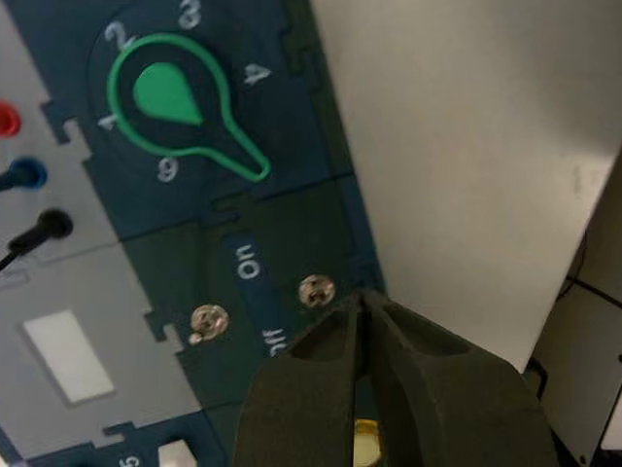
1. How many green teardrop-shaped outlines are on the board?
There is one green teardrop-shaped outline.
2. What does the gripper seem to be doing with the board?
Reaching toward its controls
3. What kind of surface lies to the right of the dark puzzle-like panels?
A plain, smooth, pale surface lies to the right of them.
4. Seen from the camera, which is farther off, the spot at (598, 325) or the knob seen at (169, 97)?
the spot at (598, 325)
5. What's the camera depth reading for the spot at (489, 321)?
roughly 12.5 inches
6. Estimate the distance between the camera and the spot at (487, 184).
roughly 11.0 inches
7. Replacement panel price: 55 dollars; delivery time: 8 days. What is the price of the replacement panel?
55 dollars
